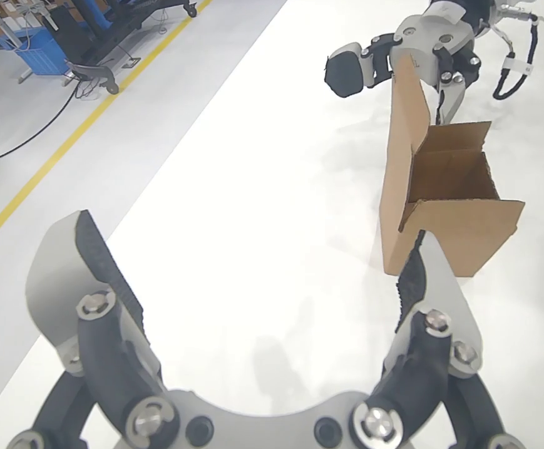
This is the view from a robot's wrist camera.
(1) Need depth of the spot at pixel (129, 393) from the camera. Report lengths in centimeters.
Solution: 6.5 cm
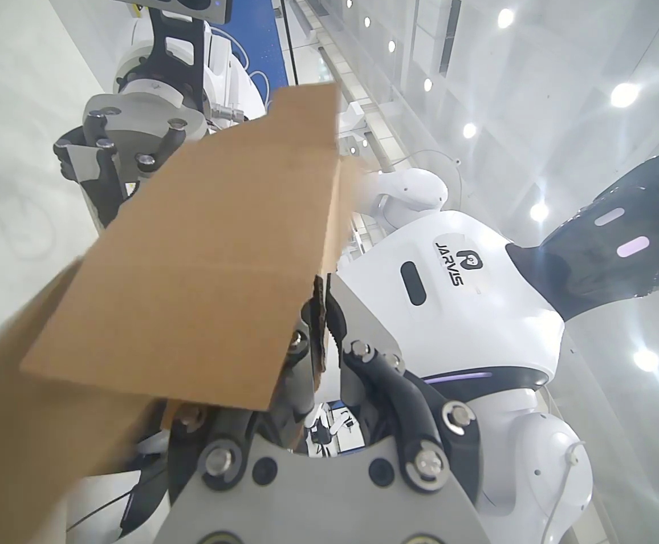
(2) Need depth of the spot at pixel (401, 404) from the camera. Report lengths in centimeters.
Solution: 7.0 cm
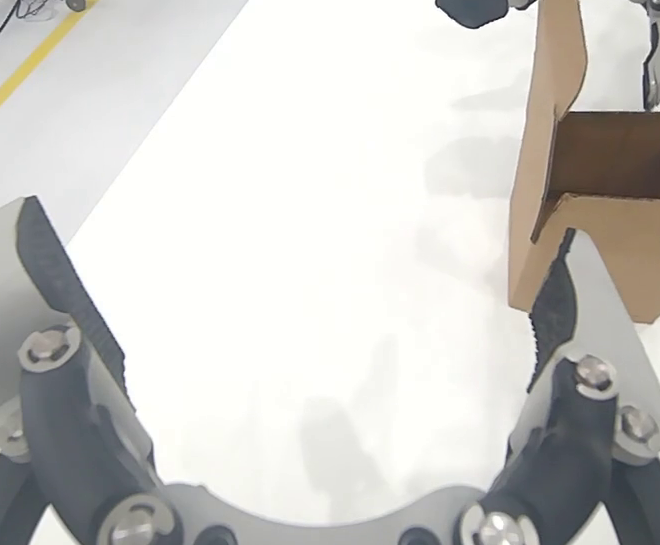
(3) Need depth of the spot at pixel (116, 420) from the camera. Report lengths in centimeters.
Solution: 7.9 cm
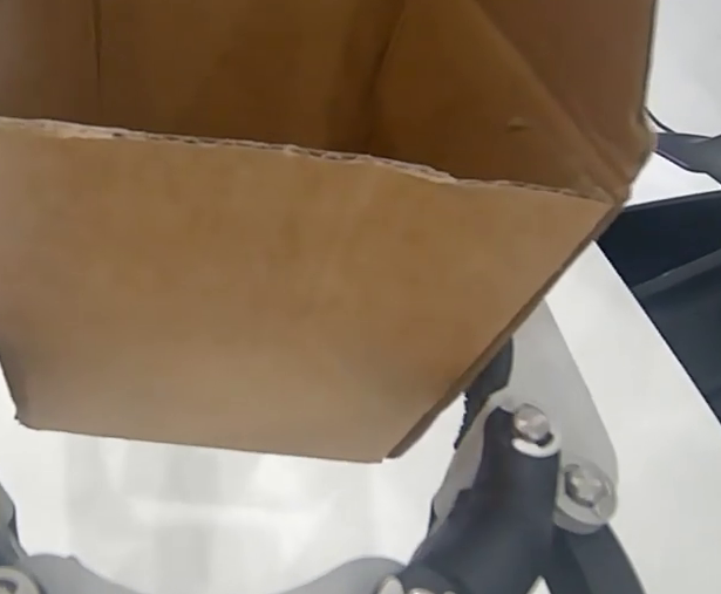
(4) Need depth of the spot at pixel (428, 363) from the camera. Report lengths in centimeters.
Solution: 9.7 cm
